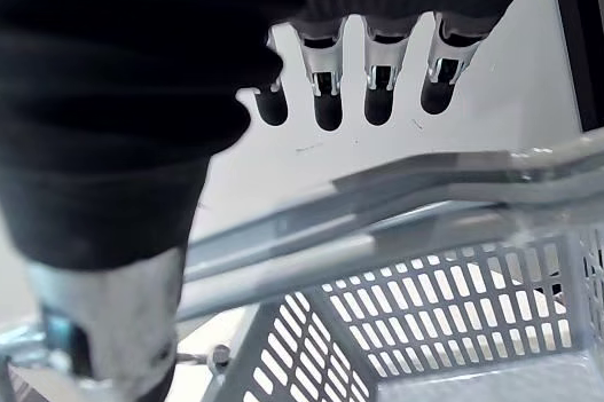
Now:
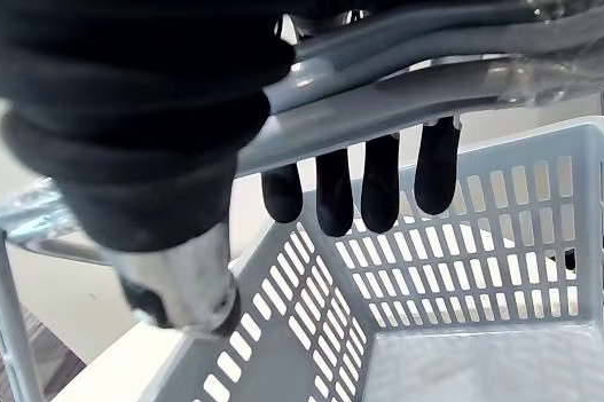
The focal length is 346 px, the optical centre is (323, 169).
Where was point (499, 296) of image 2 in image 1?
[495, 335]
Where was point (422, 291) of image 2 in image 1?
[420, 337]
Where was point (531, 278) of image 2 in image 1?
[524, 315]
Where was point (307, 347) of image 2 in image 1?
out of view
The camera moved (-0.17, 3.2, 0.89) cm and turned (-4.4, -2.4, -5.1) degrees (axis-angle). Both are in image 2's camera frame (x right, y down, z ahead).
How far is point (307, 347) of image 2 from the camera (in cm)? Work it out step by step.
Same point in image 1: out of view, so can't triangulate
Estimated depth: about 28.2 cm
